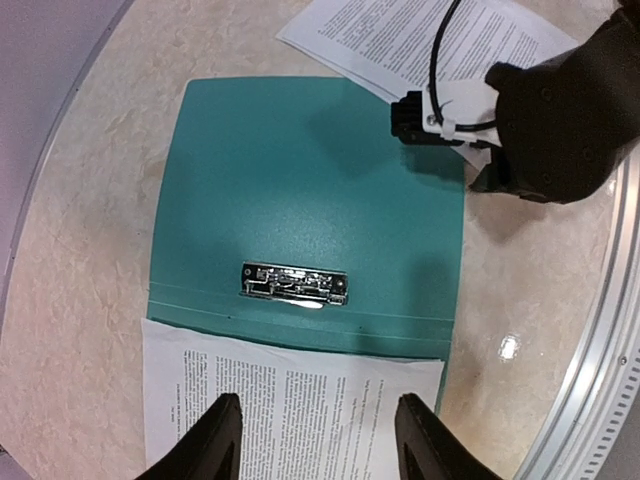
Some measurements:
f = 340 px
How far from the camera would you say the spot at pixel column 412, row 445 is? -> approx. 0.075 metres
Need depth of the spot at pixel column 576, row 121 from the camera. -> approx. 0.094 metres
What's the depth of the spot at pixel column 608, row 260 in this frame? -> approx. 0.275 metres
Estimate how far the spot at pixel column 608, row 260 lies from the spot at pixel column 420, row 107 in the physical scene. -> approx. 0.281 metres
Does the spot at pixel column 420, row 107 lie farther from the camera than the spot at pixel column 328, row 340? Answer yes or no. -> no
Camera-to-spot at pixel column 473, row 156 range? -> approx. 0.305 metres
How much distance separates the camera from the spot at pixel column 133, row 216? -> approx. 0.341 metres
